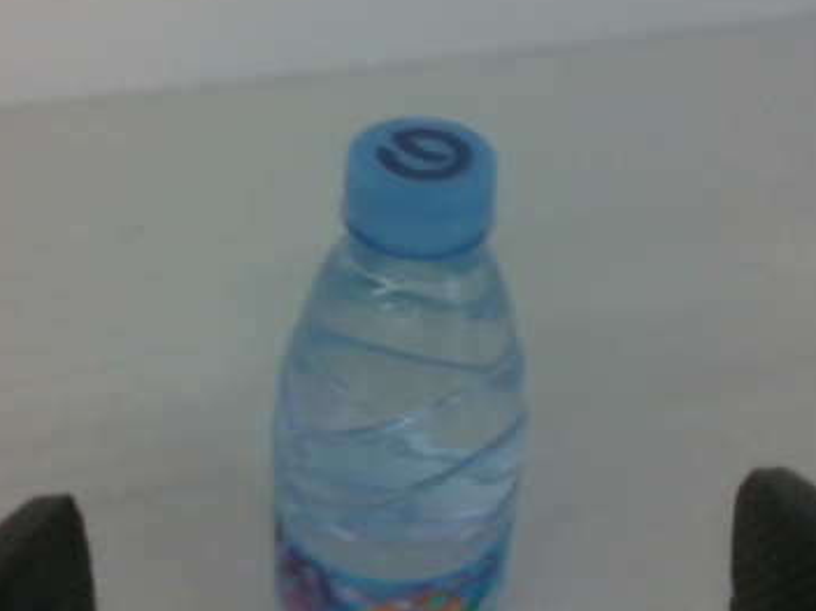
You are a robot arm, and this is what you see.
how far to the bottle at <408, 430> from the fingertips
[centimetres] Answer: 10.9 cm.
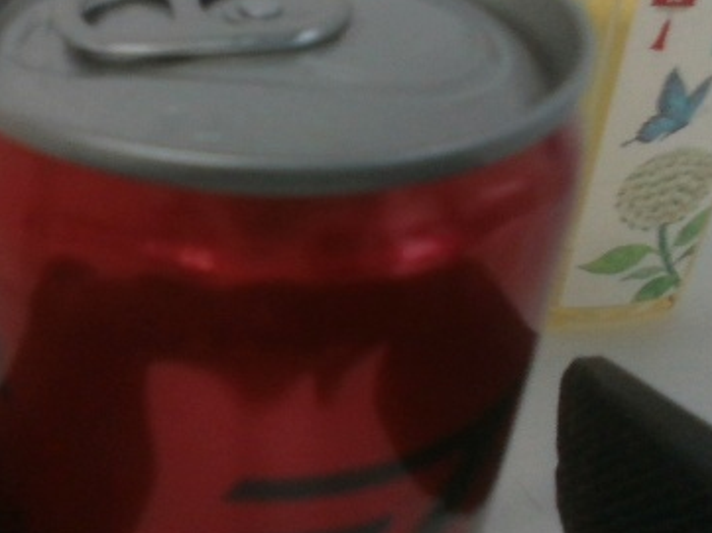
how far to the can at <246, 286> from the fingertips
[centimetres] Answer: 12.7 cm.
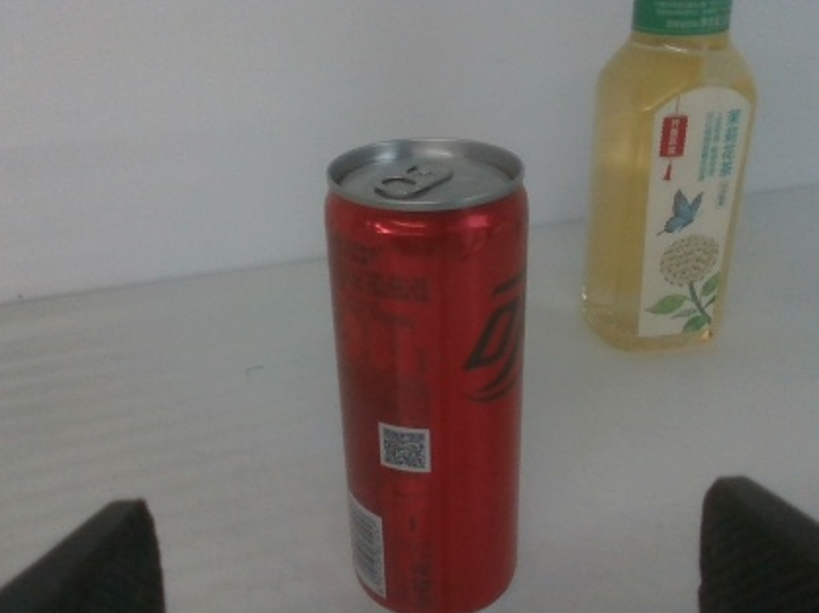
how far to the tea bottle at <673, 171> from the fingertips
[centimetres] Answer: 30.6 cm.
